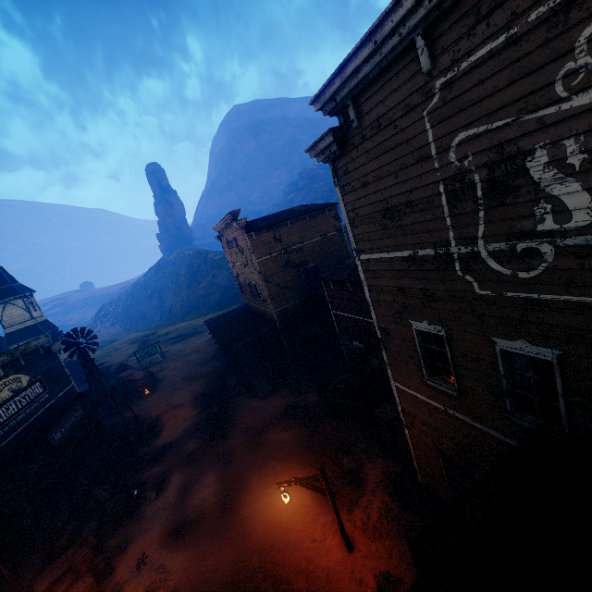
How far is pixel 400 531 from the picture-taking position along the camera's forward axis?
973cm

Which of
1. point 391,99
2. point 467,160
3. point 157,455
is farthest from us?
point 157,455

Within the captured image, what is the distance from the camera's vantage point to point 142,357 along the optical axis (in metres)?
37.8

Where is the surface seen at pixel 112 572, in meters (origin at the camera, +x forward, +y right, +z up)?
(11.70, -7.25, -10.91)

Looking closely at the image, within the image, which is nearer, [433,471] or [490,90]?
[490,90]

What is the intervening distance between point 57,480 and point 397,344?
20550 millimetres

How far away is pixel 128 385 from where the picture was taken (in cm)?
2934

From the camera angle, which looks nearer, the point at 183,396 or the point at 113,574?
the point at 113,574

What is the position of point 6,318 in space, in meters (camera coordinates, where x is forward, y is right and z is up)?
(36.69, -35.83, -2.81)

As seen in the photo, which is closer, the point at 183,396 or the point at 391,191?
the point at 391,191

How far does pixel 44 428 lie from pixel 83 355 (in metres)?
9.96

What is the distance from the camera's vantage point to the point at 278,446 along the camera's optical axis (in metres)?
15.5

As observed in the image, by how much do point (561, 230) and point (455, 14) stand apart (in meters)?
3.24

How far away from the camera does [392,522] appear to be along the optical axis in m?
10.1

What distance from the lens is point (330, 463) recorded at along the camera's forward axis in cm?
1331

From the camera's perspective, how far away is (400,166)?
5734mm

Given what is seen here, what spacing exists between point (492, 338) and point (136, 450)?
70.6 ft

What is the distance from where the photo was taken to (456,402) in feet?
22.6

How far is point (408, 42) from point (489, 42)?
4.24 feet

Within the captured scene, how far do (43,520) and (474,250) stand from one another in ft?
63.4

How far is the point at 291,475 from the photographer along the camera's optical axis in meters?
13.4

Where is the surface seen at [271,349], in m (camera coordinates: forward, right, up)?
(23.16, -1.92, -4.16)

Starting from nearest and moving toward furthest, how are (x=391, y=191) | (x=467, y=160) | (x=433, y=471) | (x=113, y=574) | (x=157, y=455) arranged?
(x=467, y=160) < (x=391, y=191) < (x=433, y=471) < (x=113, y=574) < (x=157, y=455)
